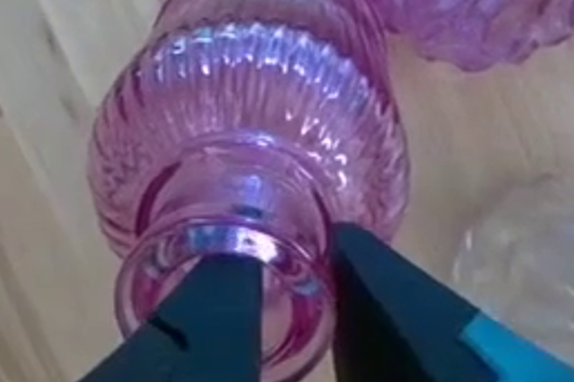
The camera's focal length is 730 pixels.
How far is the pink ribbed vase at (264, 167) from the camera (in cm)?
12.7
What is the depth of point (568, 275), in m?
0.17
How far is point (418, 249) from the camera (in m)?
0.22
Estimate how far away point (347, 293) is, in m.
0.09
